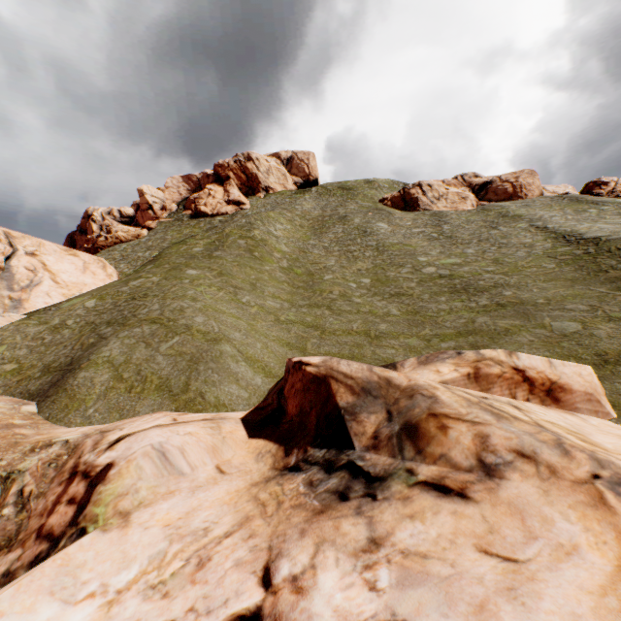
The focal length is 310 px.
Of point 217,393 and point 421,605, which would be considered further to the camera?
point 217,393

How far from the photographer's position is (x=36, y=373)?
1459 centimetres

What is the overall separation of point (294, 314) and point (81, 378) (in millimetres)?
12263

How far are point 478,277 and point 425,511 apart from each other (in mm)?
22418

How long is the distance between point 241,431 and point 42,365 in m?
12.1

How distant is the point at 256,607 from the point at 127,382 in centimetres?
1067

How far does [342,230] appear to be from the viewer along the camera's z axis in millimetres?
43375

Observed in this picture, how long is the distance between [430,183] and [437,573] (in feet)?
201

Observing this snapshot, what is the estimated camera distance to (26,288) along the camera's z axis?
22.1 metres

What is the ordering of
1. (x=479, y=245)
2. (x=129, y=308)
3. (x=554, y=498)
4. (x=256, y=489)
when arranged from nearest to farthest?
(x=554, y=498), (x=256, y=489), (x=129, y=308), (x=479, y=245)

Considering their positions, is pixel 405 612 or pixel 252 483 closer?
pixel 405 612

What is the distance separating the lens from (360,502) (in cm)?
595

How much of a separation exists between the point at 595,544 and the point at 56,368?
1861 centimetres

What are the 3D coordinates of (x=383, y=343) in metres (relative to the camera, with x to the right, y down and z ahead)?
(4.07, 1.86, 17.27)

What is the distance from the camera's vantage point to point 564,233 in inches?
1093

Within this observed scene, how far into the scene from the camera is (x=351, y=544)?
200 inches

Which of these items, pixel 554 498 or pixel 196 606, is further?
pixel 554 498

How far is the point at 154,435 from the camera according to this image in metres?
8.20

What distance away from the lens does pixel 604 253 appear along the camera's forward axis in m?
21.8

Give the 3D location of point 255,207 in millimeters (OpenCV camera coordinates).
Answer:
(-11432, -21550, 64750)

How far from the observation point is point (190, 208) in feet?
223

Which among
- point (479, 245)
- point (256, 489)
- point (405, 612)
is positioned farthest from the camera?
point (479, 245)

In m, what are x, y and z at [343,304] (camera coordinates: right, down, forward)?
(2.44, -0.47, 23.27)
